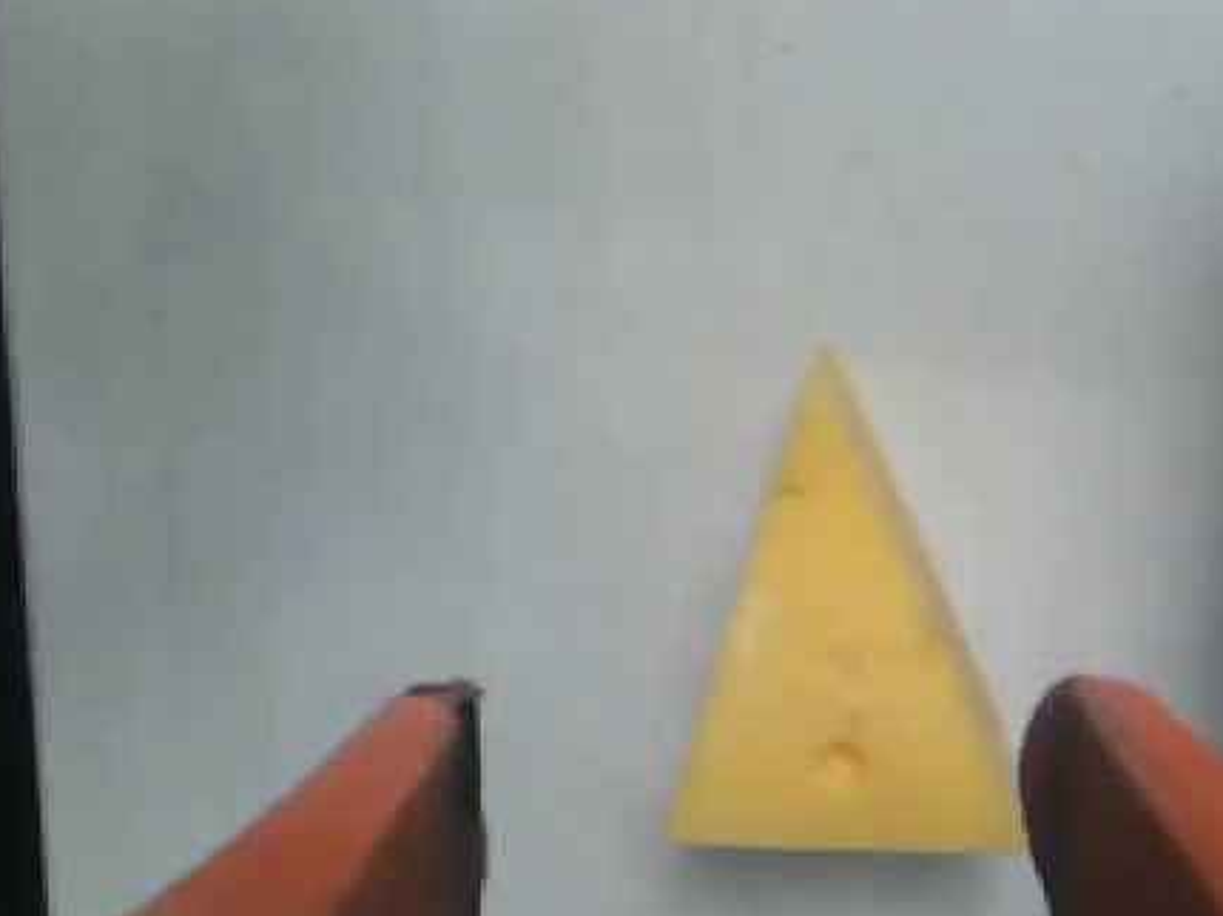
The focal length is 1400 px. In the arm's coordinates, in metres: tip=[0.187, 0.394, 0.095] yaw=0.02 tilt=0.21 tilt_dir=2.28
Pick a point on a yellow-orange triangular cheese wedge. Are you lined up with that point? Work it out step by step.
Yellow-orange triangular cheese wedge: at (829, 672)
Spot straight below the gripper: (839, 536)
Gap right in the image ≈ 0.000 m
Gap up in the image ≈ -0.018 m
Image right, in the arm's axes = (cos(yaw), sin(yaw)) = (cos(0.02), sin(0.02)) = (1.000, 0.020)
Image up, in the arm's axes = (-sin(yaw), cos(yaw)) = (-0.020, 1.000)
Move = gap right * image right + gap up * image up = 0.000 * (1.000, 0.020) + (-0.018) * (-0.020, 1.000) = (0.000, -0.018) m
New position = tip + move = (0.187, 0.394) + (0.000, -0.018) = (0.187, 0.376) m
Length of the move = sqrt(0.000^2 + (-0.018)^2) = 0.018 m
Lined up (within 0.02 m)? 0.018 < 0.02, so yes
